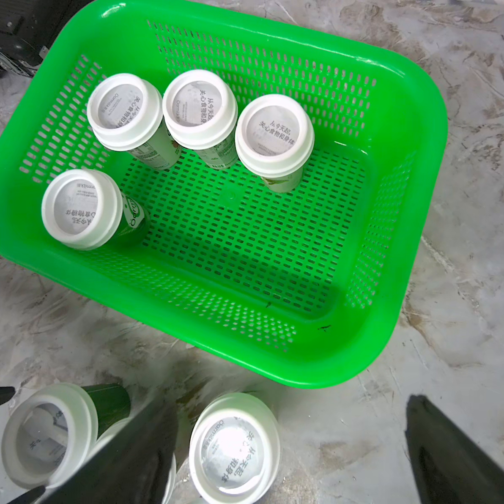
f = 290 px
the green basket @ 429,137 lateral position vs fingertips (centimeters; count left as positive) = -10.8
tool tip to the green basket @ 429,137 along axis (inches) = 7.0
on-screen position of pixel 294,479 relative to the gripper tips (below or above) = below
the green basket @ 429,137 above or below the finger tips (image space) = above
